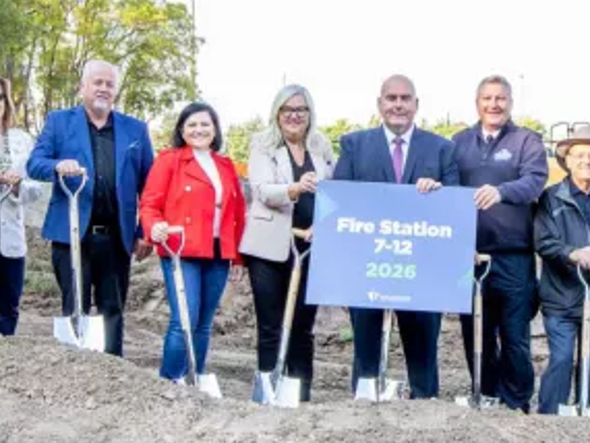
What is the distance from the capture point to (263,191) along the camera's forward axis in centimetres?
600

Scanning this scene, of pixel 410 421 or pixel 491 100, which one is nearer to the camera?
pixel 410 421

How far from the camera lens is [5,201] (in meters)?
6.38

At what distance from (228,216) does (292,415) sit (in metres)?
1.48

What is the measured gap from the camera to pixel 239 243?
6.20m

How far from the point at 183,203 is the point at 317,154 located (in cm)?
80

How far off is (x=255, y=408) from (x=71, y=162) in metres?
1.75

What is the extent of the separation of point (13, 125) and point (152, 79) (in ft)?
114

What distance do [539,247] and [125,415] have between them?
2.41 meters

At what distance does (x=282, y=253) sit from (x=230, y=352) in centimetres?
466

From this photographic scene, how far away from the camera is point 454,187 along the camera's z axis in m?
5.90

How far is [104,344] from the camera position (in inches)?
251

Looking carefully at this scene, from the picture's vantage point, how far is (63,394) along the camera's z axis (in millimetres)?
5200

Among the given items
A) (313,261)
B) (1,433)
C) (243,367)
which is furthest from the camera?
(243,367)

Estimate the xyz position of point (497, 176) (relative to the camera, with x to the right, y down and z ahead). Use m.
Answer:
(1.13, -0.25, 6.14)

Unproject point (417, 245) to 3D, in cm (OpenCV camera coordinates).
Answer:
(65, 13, 590)

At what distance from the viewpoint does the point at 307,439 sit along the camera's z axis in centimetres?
477

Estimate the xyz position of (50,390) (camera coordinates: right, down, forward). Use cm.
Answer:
(-112, 77, 522)

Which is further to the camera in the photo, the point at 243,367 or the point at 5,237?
the point at 243,367

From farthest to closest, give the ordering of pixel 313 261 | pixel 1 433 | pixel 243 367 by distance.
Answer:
1. pixel 243 367
2. pixel 313 261
3. pixel 1 433

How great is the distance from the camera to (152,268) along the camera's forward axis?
14001mm

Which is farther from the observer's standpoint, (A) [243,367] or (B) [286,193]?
(A) [243,367]

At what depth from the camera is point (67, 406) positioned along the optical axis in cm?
510
